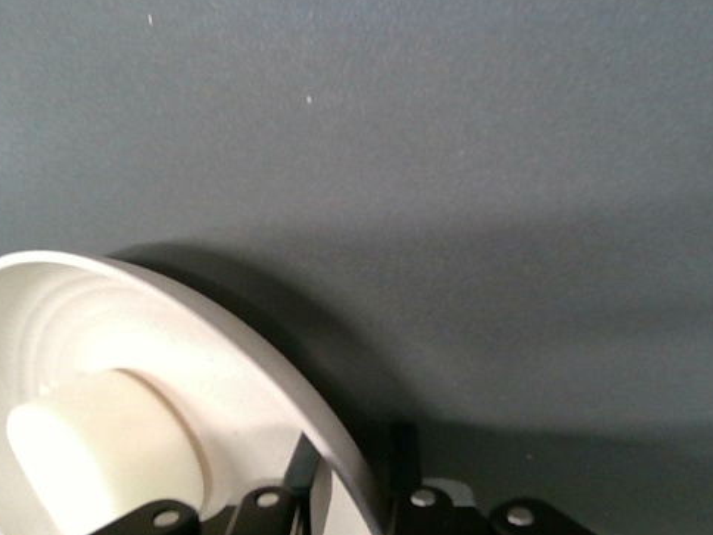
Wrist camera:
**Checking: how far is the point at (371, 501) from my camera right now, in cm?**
Its depth is about 13.8cm.

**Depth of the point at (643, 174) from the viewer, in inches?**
Maybe 4.3in.

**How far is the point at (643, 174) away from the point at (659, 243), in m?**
Roughly 0.015m.

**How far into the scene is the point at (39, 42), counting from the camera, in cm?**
17.3cm, roughly.

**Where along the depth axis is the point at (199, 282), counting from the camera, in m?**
Approximately 0.177m.

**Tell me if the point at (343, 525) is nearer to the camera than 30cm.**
Yes

